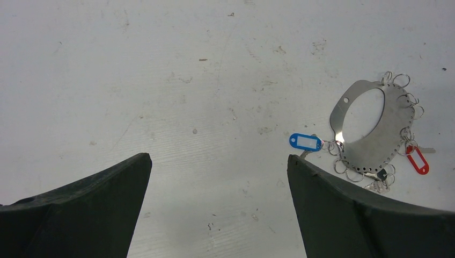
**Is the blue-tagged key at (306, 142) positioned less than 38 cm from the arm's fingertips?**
yep

